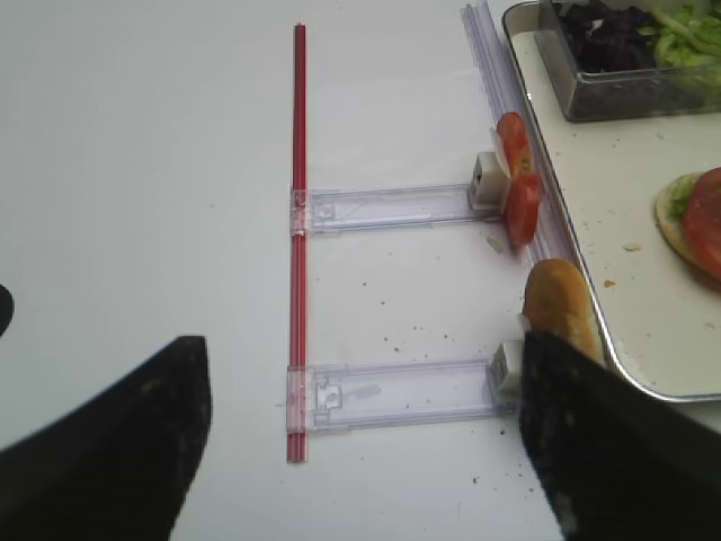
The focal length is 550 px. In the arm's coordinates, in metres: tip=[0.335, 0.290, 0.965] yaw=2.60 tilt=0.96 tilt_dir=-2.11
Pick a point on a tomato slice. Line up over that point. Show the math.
Tomato slice: at (524, 194)
Going straight down, the gripper lands at: (363, 512)
Error right in the picture ≈ 0.102 m
Error up in the picture ≈ 0.171 m
Picture right, in the arm's axes = (cos(yaw), sin(yaw)) = (cos(2.60), sin(2.60)) = (-0.857, 0.516)
Picture up, in the arm's axes = (-sin(yaw), cos(yaw)) = (-0.516, -0.857)
Move = error right · picture right + error up · picture up = 0.102 · (-0.857, 0.516) + 0.171 · (-0.516, -0.857) = (-0.176, -0.094) m
Goal = tip + move = (0.335, 0.290) + (-0.176, -0.094) = (0.159, 0.196) m
Length of the move = √((-0.176)² + (-0.094)²) = 0.200 m
Lined up to begin with (within 0.02 m)? 0.200 ≥ 0.02, so no
